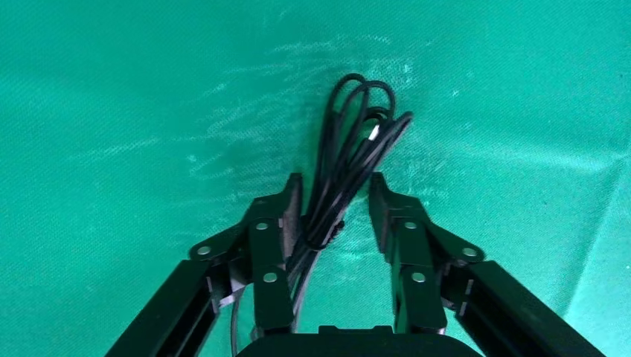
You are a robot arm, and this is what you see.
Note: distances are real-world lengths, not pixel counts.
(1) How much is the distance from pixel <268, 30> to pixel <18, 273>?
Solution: 6.7 in
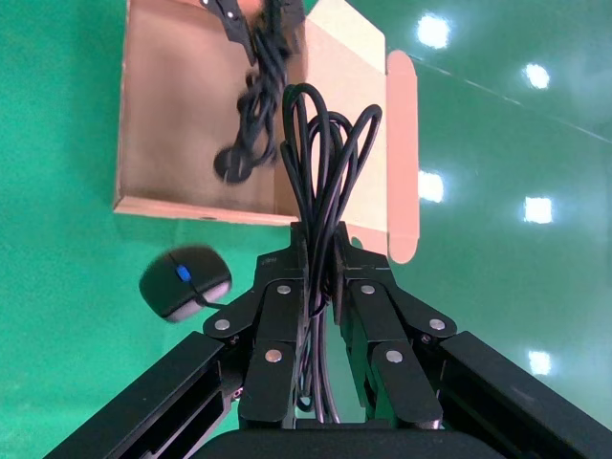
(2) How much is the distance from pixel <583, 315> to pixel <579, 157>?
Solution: 12.0 in
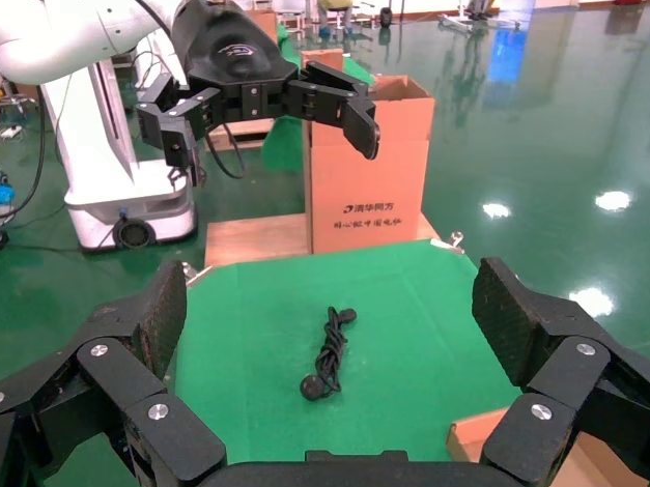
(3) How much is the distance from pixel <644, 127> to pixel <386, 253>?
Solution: 118.8 in
